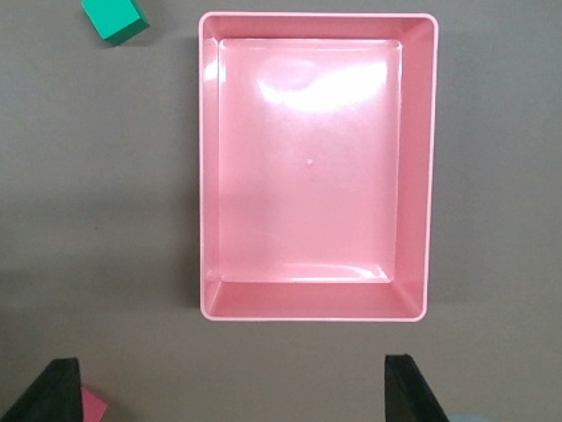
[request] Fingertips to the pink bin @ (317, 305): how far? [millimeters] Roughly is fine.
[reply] 445
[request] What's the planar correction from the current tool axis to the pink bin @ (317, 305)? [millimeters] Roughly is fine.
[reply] right by 71, down by 138
